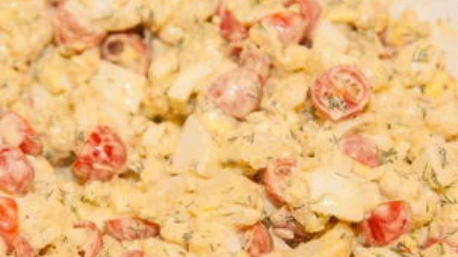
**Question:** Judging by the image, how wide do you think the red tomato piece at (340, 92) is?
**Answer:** 2.2 cm

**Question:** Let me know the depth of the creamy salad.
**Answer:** 56.1 cm

